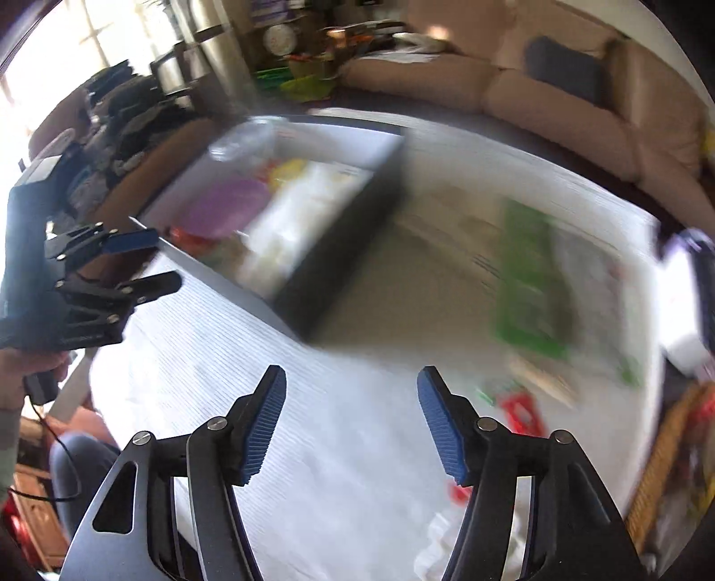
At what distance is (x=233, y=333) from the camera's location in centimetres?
32.8

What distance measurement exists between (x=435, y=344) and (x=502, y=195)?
276 millimetres

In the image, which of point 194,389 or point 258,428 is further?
point 194,389

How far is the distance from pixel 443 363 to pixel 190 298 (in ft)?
1.188

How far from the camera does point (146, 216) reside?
13.24 inches

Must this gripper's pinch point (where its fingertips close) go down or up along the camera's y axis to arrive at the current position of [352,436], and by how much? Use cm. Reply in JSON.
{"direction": "down", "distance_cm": 10.6}

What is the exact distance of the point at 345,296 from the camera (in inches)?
13.03

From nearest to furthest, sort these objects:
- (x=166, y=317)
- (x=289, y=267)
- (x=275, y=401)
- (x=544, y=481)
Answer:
(x=544, y=481)
(x=275, y=401)
(x=289, y=267)
(x=166, y=317)

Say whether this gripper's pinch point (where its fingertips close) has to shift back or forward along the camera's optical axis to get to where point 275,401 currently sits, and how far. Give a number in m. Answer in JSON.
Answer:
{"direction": "back", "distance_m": 0.026}

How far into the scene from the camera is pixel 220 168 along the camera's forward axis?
41.7 cm

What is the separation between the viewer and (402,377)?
27.6cm

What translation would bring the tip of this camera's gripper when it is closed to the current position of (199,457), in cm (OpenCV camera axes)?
(-4.4, 0.9, -7.0)

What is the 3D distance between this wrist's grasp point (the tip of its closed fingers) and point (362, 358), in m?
0.166

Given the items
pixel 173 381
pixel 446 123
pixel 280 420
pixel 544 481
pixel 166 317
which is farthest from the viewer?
pixel 446 123

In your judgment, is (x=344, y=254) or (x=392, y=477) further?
(x=344, y=254)

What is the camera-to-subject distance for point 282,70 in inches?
45.38

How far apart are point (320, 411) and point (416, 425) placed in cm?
10.0

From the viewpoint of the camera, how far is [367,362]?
28.9cm

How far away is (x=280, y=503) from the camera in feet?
0.729

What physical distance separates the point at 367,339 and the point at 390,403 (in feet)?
0.249

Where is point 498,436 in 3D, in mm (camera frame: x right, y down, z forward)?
(45, 43, 68)

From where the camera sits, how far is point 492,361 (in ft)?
0.875

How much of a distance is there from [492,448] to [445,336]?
0.771 feet

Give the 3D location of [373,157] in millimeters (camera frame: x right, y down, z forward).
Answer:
(31, -200, 363)

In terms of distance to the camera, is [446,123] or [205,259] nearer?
[205,259]

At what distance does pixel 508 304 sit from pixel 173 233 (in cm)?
50.8

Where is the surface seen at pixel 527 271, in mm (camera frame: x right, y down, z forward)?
(203, -28, 271)
